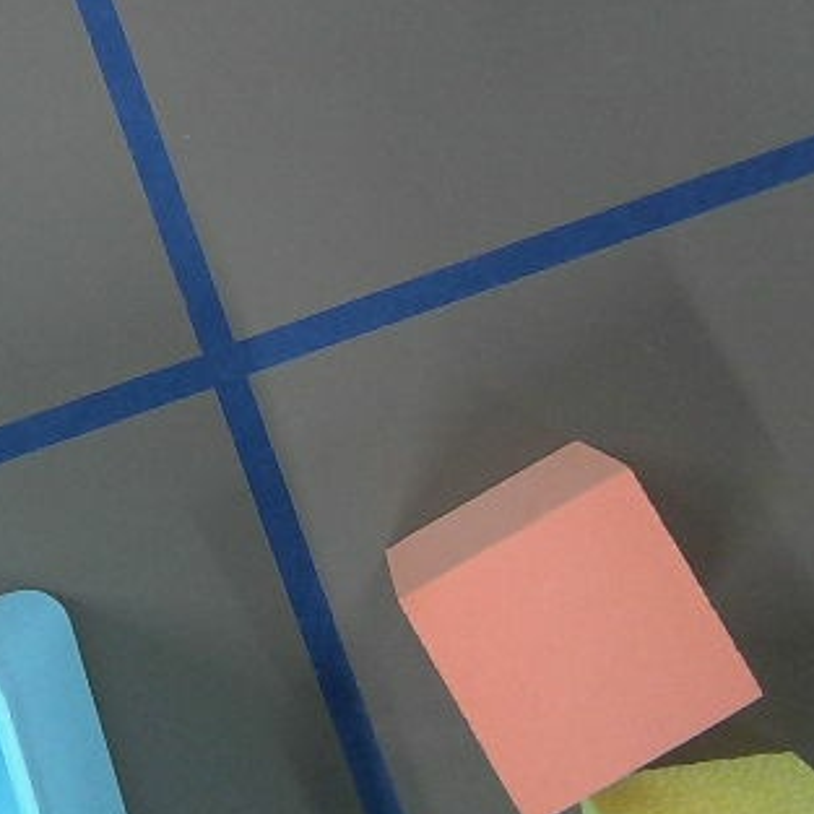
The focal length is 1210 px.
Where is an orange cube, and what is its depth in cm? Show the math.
Position in the image: (576, 638)
Opposite edges: (489, 492), (646, 761)
Size in the image = √((646 - 489)² + (761 - 492)²) = 311 px
True size ≈ 7.7 cm
Depth = focal length · true size / size in the image = 1210 · 7.7 / 311 = 30.0 cm
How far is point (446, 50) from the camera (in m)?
0.35
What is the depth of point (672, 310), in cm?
34.5
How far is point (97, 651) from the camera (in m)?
0.35
